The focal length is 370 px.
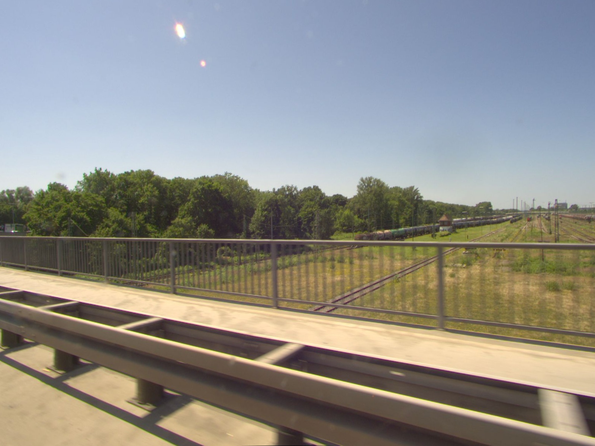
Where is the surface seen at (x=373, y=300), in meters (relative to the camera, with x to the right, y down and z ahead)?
(8.83, 8.71, 42.89)

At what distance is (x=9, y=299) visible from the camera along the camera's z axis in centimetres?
427

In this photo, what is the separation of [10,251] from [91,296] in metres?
7.41

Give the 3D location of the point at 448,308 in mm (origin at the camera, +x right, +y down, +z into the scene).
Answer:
(15750, 8612, 38542)

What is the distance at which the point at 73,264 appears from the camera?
900 centimetres

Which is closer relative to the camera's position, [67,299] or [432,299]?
[67,299]

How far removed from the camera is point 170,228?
257ft

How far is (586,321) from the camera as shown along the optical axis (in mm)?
33128

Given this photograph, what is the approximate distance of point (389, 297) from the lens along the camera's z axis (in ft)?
142

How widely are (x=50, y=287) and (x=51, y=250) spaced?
2.38 metres

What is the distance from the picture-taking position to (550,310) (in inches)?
1464

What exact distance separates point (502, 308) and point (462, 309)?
4.54 metres

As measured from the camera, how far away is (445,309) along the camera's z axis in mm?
38138

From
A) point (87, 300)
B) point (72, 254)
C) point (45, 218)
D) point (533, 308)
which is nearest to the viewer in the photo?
point (87, 300)

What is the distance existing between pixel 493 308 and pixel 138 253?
39454 millimetres

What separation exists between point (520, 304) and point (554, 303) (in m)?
3.56

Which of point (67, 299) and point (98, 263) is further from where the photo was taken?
point (98, 263)

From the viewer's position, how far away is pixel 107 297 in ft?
21.5

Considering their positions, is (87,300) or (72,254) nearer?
(87,300)

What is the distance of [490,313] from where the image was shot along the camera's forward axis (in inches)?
1420

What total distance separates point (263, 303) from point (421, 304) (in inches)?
693

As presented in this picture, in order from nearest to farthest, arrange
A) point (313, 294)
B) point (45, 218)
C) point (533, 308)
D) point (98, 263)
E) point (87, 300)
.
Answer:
point (87, 300) < point (98, 263) < point (533, 308) < point (313, 294) < point (45, 218)

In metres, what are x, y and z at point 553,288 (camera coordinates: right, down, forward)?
(31.31, 7.68, 45.46)
